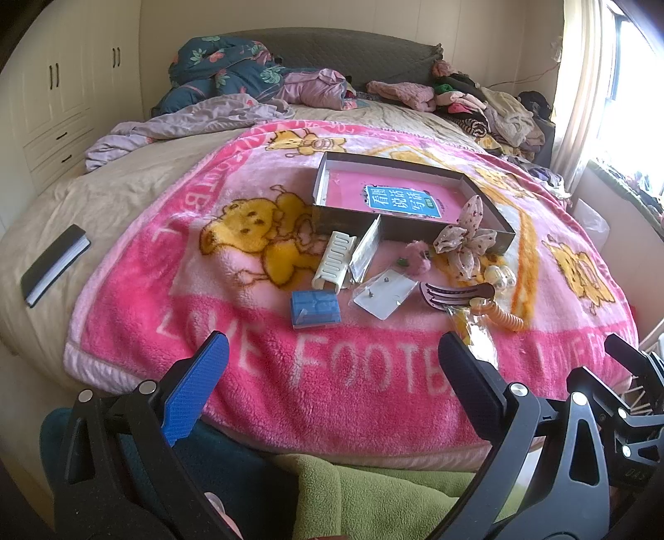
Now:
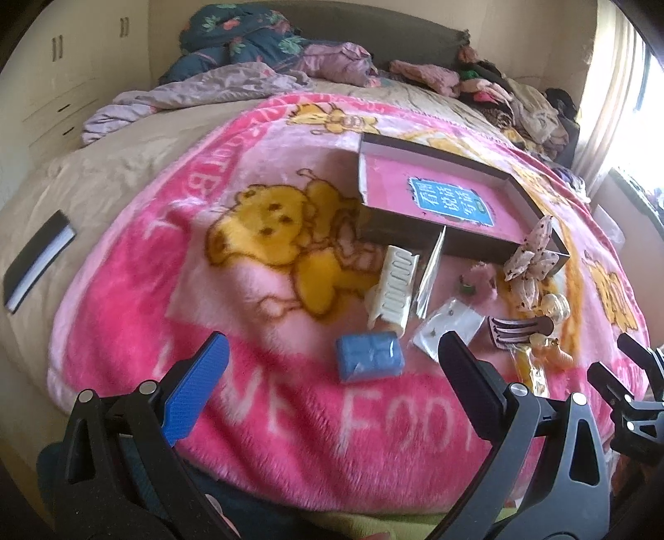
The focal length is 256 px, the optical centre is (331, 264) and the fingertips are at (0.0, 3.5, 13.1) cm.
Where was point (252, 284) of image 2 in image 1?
[231, 263]
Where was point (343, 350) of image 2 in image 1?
[293, 302]
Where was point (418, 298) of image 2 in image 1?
[355, 267]
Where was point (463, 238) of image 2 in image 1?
[398, 223]
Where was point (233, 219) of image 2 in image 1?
[219, 223]
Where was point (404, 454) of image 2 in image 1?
[349, 390]
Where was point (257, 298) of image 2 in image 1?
[234, 272]
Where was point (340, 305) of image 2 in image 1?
[296, 278]
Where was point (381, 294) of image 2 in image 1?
[323, 263]
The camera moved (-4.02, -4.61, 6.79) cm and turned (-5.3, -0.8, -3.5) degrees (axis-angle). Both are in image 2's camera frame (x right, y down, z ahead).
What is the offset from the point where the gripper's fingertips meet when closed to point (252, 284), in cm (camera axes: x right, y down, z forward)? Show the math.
Same point in image 1: (231, 263)
Lens distortion: small
Without the rotation = (231, 263) rotated by (5.3, 0.8, 3.5) degrees = (236, 233)
Shift in y = 233 - 284 = -51 px
Pixels from centre = 233 - 264 = -31 px
Depth = (focal length · move down - pixels from centre · move ahead) / shift = (256 · (-4.61) - (-31) · 6.79) / (-51) = (-1180.16 - (-210.49)) / (-51) = -969.67 / (-51) = 19.0 cm
Right of the camera ≈ -6.1 cm
Down from the camera ≈ 1.5 cm
From the fingertips = (right, down, depth) - fingertips = (-6.1, 1.5, 19.0) - (0.0, 3.5, 13.1) = (-6.1, -2.0, 5.9) cm
If I closed now, would that point be between the fingertips? no
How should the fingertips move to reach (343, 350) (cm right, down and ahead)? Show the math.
Same point in image 1: (293, 302)
Lens distortion: small
Without the rotation = (293, 302) rotated by (5.3, 0.8, 3.5) degrees = (295, 276)
Shift in y = 276 - 350 = -74 px
Pixels from centre = 276 - 264 = 12 px
Depth = (focal length · move down - pixels from centre · move ahead) / shift = (256 · (-4.61) - 12 · 6.79) / (-74) = (-1180.16 - 81.48) / (-74) = -1261.64 / (-74) = 17.0 cm
Right of the camera ≈ 0.9 cm
Down from the camera ≈ 5.9 cm
From the fingertips = (right, down, depth) - fingertips = (0.9, 5.9, 17.0) - (0.0, 3.5, 13.1) = (0.9, 2.4, 3.9) cm
If I closed now, would that point be between the fingertips? no
